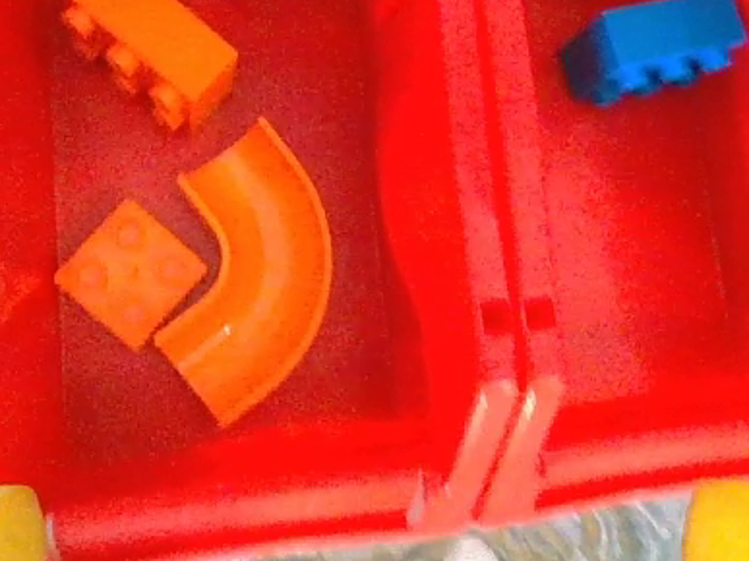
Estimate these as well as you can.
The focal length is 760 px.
If the gripper needs to retreat from the orange brick at pixel (148, 33), does it go left or right from the camera's viewpoint?
A. right B. left
A.

Suppose a caption reads 'the orange brick at pixel (148, 33) appears on the right side of the blue brick at pixel (653, 45)'. Is the caption in error?
A. no B. yes
B.

